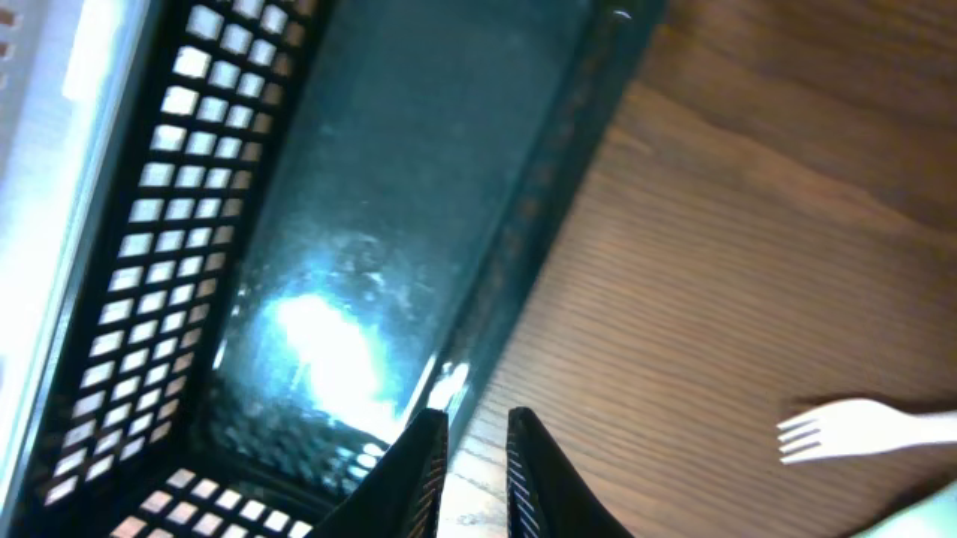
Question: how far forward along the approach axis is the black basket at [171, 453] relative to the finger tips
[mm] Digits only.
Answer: 96

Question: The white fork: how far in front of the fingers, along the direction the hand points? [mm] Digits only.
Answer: 96

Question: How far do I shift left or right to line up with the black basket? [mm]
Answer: 143 to the left

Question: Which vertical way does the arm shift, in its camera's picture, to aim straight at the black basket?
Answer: down

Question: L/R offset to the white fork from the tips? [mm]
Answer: 171 to the right

